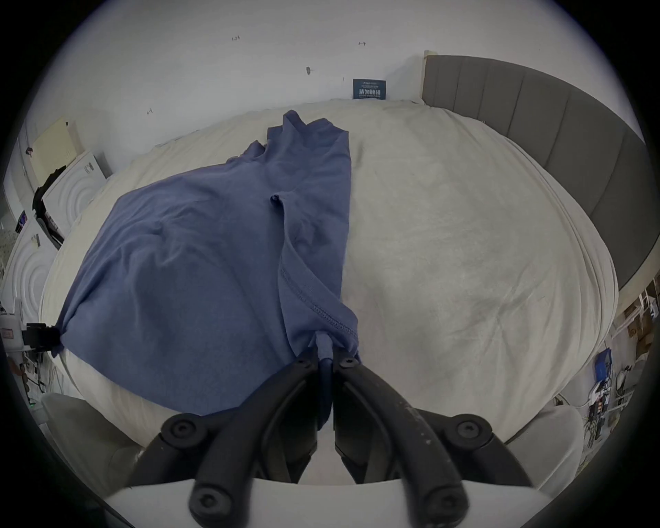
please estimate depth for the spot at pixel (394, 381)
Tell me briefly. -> The depth is 0.114 m.
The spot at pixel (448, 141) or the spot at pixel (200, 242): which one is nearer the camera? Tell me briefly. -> Closer: the spot at pixel (200, 242)
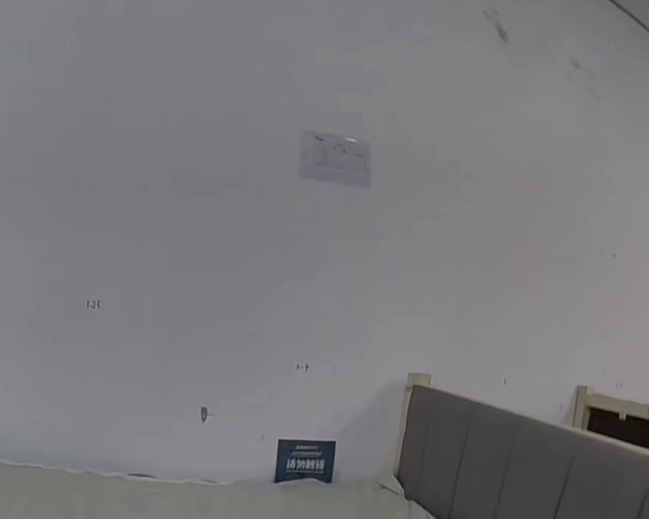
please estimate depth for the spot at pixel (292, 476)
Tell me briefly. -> The depth is 1.119 m.
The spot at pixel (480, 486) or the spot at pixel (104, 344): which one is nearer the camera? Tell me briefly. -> Closer: the spot at pixel (480, 486)
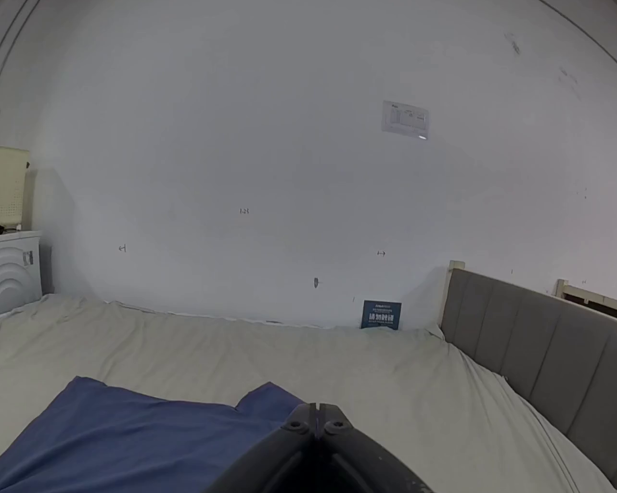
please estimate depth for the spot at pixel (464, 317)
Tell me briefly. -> The depth is 0.877 m.
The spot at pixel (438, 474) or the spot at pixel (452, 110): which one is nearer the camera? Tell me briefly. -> Closer: the spot at pixel (438, 474)
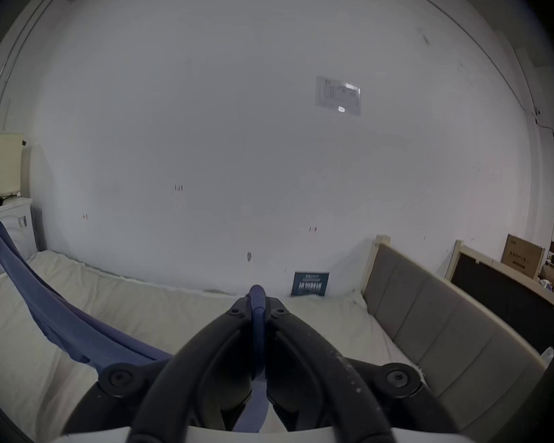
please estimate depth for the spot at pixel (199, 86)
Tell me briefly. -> The depth is 0.652 m.
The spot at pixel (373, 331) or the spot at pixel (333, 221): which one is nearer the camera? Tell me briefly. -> Closer: the spot at pixel (373, 331)
